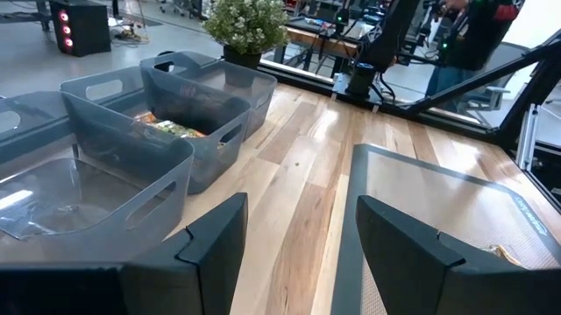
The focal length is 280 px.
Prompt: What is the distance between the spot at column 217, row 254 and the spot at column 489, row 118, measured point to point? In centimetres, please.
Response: Approx. 90.3 cm.

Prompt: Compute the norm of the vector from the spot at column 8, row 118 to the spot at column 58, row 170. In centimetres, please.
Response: Approx. 6.7 cm.

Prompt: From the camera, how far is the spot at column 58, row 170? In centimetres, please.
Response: Approx. 31.6 cm.

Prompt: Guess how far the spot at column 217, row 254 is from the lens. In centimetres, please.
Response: Approx. 6.5 cm.

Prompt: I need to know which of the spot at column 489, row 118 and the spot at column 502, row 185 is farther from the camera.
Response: The spot at column 489, row 118.

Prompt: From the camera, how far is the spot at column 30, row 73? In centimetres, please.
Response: Approx. 230.5 cm.

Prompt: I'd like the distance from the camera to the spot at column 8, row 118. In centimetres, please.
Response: Approx. 27.9 cm.

